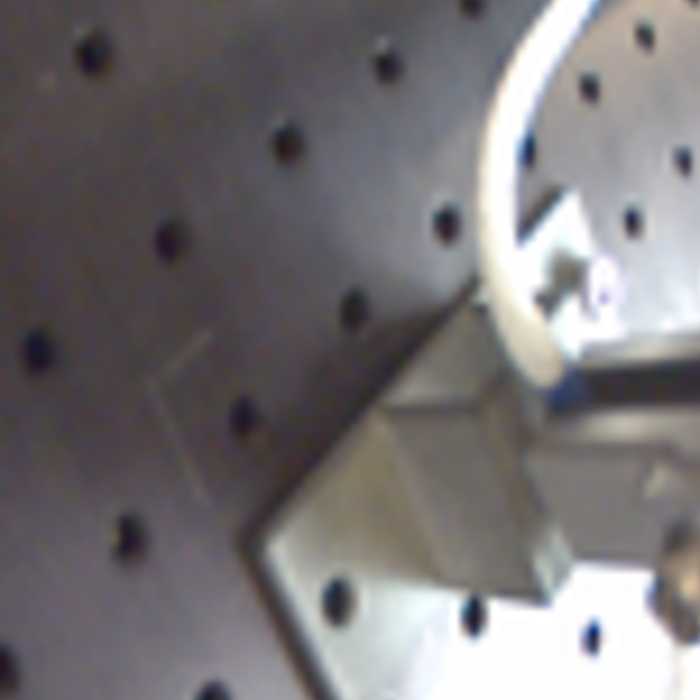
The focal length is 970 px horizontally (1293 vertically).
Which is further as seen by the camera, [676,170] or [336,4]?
[676,170]

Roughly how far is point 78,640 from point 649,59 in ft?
0.52

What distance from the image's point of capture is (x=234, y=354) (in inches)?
5.97

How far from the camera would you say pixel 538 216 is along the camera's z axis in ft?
0.63

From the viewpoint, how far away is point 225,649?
14.9 centimetres

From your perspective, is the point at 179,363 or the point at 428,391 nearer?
the point at 179,363

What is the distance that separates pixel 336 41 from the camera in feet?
0.54

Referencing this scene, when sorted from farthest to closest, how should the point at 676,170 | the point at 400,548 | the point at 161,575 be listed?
the point at 676,170 > the point at 400,548 > the point at 161,575

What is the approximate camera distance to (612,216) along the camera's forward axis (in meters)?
0.21

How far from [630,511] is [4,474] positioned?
8.5 centimetres

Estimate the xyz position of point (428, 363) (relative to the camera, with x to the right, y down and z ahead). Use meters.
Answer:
(0.014, 0.002, 0.168)

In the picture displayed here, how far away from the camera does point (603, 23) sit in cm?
20.7

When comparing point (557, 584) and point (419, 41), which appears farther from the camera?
point (419, 41)

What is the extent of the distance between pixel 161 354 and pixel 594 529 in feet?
0.22

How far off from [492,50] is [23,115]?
94 mm

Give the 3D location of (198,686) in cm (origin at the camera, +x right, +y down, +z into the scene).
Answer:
(-2.4, 3.9, 14.6)

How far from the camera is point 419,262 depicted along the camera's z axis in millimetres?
174

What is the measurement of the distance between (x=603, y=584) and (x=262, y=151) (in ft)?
0.34

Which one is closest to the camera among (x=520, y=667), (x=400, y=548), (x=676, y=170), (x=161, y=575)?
(x=161, y=575)

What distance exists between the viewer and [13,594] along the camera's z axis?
0.425 feet

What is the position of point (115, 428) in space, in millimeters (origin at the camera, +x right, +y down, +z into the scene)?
(-35, 8, 140)

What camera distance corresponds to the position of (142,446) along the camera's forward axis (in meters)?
0.14
